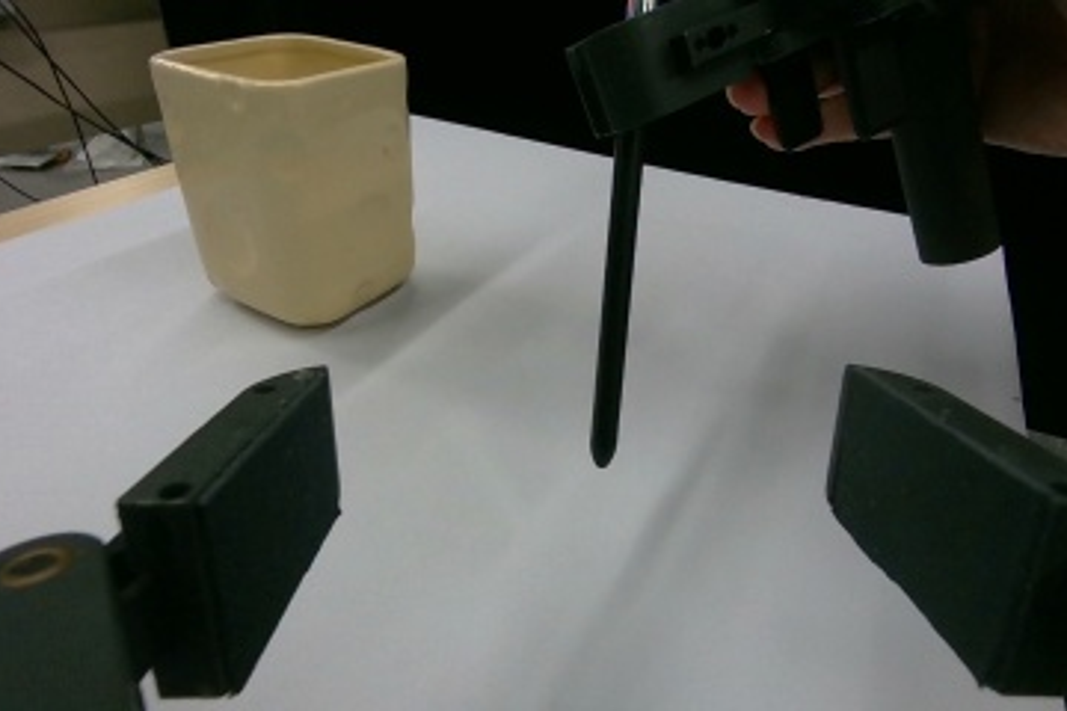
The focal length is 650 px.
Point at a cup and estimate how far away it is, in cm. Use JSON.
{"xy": [286, 122], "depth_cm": 24.0}
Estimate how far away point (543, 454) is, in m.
0.24
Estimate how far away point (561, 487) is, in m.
0.23
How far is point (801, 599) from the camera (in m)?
0.20
